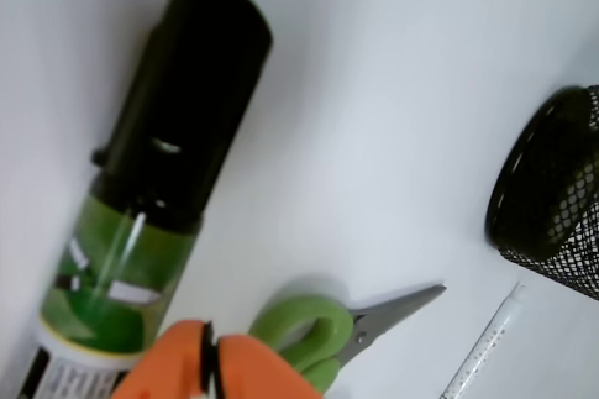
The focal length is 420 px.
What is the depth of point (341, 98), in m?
0.105
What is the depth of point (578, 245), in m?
0.174
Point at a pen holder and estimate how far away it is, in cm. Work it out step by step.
Pixel: (563, 189)
Opposite edges: (554, 94), (554, 279)
Apparent size = 279 - 94 = 185 px
Actual size: about 8.1 cm
Depth = focal length * actual size / apparent size = 420 * 8.1 / 185 = 18.4 cm
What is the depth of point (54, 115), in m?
0.065
